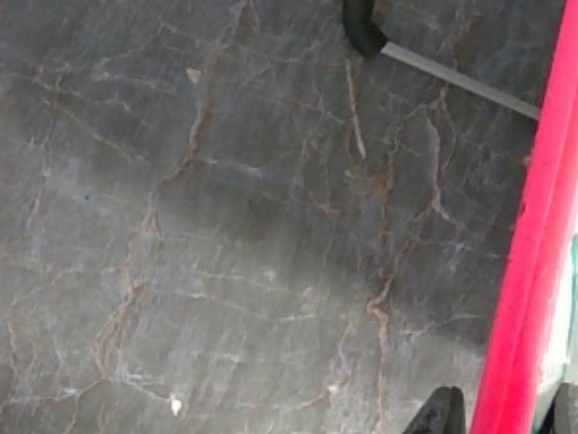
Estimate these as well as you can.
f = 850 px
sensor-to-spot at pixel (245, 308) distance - 30.4 cm
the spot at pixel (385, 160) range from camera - 32.5 cm
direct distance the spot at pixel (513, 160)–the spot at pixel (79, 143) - 17.0 cm
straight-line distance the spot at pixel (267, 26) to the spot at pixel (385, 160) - 6.4 cm
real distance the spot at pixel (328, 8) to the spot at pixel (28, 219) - 12.0 cm
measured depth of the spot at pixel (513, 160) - 35.4 cm
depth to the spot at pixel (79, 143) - 27.7 cm
